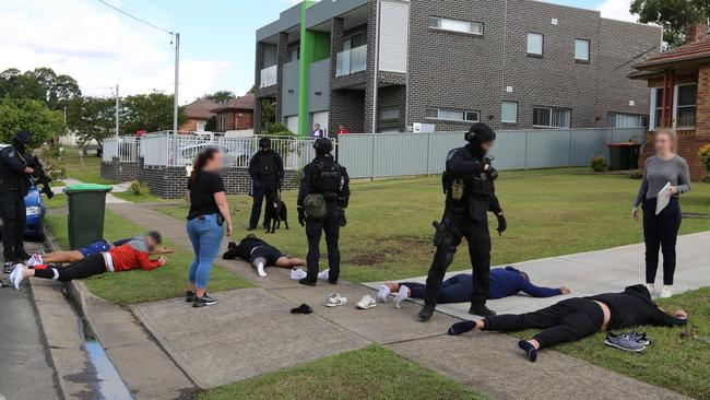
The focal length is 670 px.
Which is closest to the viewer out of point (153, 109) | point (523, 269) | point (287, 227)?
point (523, 269)

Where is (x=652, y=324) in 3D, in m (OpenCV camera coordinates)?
(2.43, 1.01, 5.45)

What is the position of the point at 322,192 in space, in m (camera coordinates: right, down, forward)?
(-0.36, -0.08, 7.55)

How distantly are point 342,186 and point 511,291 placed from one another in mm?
2227

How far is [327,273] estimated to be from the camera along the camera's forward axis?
793cm

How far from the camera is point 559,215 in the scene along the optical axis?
13.0 m

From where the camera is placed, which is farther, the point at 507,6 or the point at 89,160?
the point at 89,160

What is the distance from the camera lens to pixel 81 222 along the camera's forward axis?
32.6 feet

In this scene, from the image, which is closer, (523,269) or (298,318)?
(298,318)

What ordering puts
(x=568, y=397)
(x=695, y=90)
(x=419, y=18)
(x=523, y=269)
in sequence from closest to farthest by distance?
(x=568, y=397)
(x=523, y=269)
(x=695, y=90)
(x=419, y=18)

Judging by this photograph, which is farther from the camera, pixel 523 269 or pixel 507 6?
pixel 507 6

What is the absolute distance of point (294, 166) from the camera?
22719mm

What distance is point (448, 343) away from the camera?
17.2ft

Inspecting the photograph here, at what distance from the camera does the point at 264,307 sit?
6.70 meters

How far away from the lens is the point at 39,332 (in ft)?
20.1

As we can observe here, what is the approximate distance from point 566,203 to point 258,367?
11298 mm

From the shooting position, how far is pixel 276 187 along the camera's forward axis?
12.2 m

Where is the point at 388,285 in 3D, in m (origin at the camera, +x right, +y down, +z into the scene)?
(0.34, 0.86, 6.72)

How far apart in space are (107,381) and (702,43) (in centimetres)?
2061

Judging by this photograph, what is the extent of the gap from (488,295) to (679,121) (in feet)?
59.4

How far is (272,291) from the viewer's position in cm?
745

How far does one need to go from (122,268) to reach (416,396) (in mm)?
5555

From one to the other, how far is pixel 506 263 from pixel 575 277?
1138 millimetres
